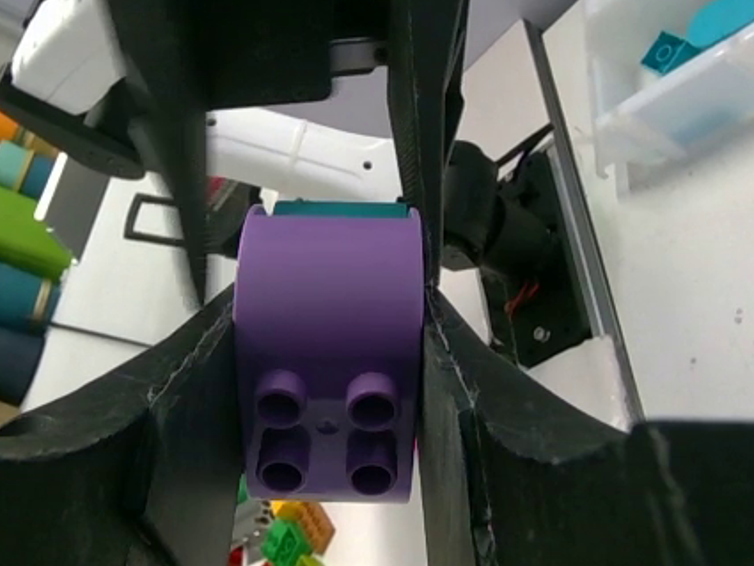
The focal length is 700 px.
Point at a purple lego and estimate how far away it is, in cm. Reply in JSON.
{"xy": [329, 318], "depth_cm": 11.5}
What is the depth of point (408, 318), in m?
0.115
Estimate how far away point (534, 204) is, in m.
0.627
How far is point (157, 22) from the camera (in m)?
0.151
